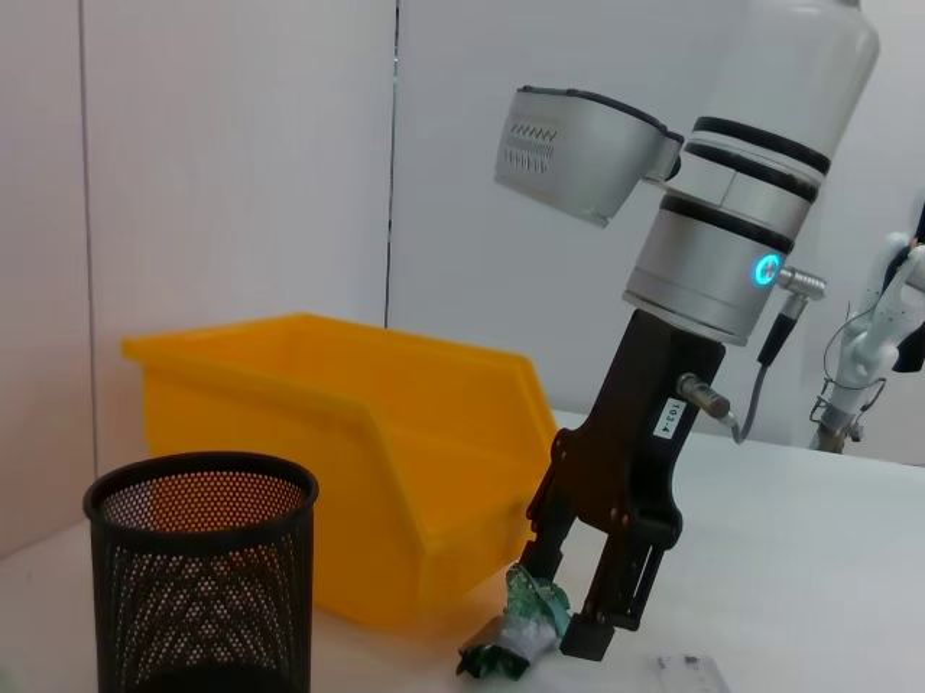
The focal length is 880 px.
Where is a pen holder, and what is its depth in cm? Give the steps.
Location: (203, 576)
Edges: (93, 572), (312, 572)
Span in the image = 312 - 93 = 219 px
Real span ≈ 7.5 cm
Depth = focal length × real span / span in the image = 880 × 7.5 / 219 = 30.1 cm
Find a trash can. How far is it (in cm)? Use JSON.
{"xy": [347, 433], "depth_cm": 40.0}
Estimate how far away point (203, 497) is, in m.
0.362
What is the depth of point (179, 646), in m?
0.299
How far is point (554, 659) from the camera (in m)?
0.415
